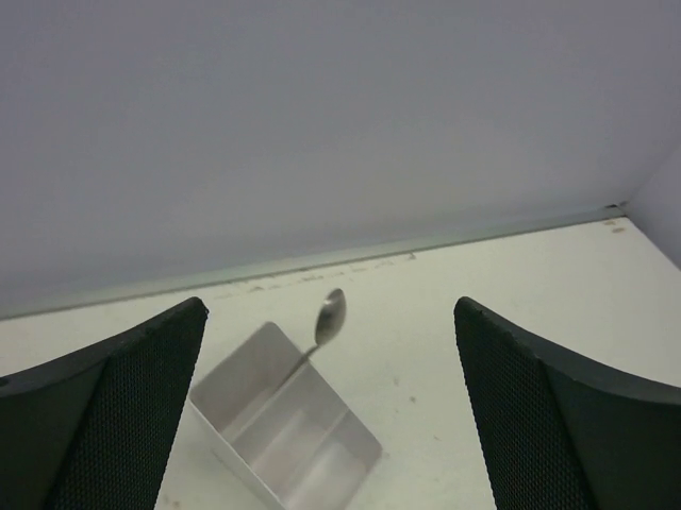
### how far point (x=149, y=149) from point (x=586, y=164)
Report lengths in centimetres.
63.6

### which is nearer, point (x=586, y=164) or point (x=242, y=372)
point (x=242, y=372)

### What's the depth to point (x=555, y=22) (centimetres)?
43.9

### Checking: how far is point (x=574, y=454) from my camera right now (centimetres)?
6.1

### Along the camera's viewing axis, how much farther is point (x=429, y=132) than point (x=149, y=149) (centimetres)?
9.7

